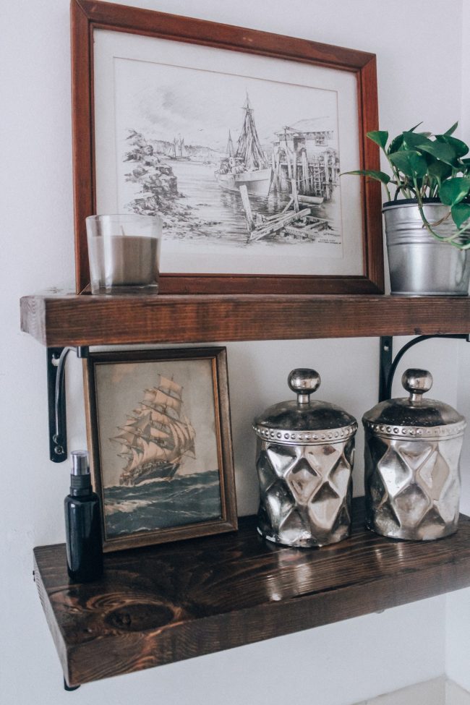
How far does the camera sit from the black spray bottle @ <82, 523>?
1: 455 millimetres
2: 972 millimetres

2

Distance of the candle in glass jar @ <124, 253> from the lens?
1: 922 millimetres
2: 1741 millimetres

1

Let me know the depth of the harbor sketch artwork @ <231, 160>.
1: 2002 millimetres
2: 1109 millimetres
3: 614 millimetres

2

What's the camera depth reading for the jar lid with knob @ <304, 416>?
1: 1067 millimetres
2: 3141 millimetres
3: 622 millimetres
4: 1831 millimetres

1

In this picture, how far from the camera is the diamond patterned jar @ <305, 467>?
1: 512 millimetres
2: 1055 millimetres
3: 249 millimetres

2

